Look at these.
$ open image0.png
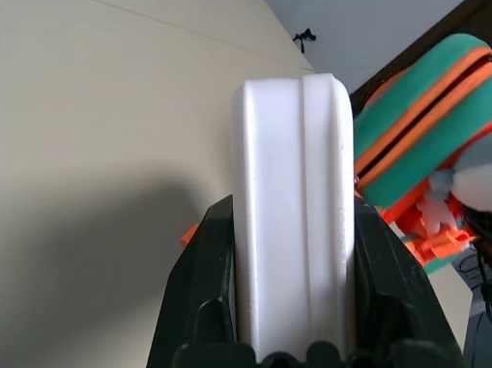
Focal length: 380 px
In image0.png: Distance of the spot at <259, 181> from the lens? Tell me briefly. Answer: Around 3.7 inches.
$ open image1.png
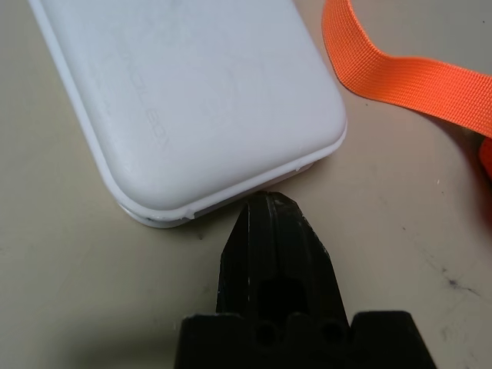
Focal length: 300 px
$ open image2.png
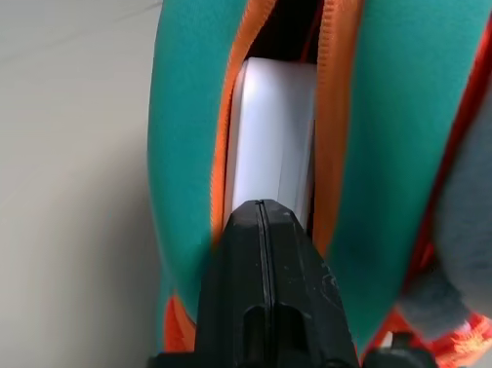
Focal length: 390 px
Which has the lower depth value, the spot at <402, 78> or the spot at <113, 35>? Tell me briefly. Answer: the spot at <402, 78>
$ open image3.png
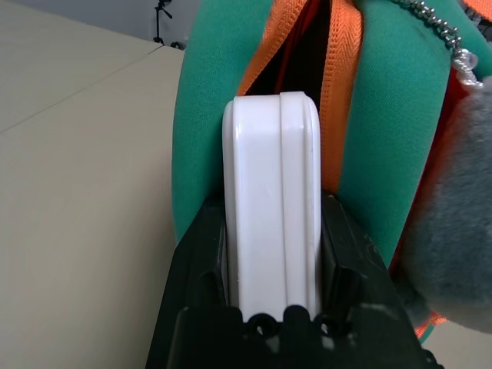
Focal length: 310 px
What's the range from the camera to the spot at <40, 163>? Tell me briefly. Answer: About 12.7 inches from the camera.
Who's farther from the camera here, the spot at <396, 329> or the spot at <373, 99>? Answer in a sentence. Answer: I'd go with the spot at <373, 99>.
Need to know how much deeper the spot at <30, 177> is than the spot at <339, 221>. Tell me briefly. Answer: Around 8.2 inches, I think.
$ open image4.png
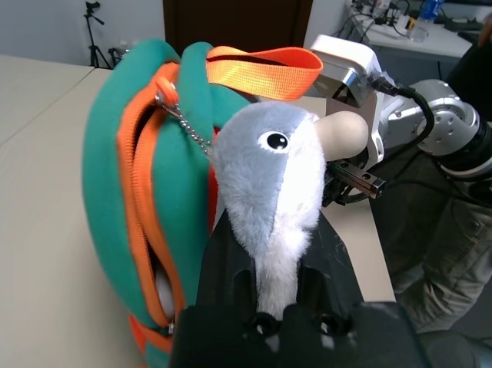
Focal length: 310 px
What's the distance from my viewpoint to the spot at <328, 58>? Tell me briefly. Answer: Somewhere near 8.5 inches.
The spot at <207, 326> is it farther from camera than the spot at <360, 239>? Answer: no
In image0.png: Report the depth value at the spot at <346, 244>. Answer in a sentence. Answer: I'd estimate 3.6 inches.
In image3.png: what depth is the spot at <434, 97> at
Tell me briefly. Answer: 3.7 inches.
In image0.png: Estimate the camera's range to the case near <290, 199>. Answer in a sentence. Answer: The depth is 3.6 inches.
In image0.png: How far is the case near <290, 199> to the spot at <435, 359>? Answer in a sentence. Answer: I'd say 1.8 inches.
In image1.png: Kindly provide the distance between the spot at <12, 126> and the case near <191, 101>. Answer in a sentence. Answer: The distance is about 2.4 inches.
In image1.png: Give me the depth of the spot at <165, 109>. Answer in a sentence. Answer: I'd estimate 3.7 inches.
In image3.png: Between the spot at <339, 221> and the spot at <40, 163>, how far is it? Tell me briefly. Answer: approx 13.4 inches
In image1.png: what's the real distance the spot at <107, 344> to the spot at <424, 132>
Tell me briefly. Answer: ~6.5 inches
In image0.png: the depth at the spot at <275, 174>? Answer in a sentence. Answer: That's 3.7 inches.
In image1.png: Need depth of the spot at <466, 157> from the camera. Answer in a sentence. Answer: The spot at <466, 157> sits about 6.2 inches away.
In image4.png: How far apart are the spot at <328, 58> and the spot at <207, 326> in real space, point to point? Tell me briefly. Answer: 8.1 inches or so.
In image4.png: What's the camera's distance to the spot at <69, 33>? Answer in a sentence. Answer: Its depth is about 79.7 inches.
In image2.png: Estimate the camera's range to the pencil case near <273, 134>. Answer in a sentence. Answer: It's 4.4 inches away.
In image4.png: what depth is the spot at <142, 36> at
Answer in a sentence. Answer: It's 84.9 inches away.
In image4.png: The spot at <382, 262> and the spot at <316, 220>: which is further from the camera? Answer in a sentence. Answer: The spot at <382, 262> is the more distant one.
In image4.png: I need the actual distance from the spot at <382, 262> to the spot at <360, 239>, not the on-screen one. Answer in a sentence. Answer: I'd say 1.6 inches.
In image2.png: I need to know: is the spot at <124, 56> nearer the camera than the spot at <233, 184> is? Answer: no
